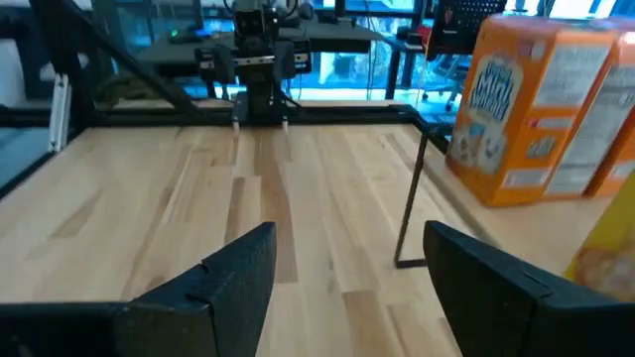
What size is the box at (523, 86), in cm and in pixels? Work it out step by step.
Actual span ≈ 12.4 cm
Edges: (476, 194), (553, 20)
Apparent span = √((553 − 476)² + (194 − 20)²) = 190 px
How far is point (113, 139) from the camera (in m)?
0.634
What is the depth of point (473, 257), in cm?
7.6
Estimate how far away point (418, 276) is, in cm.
37.6
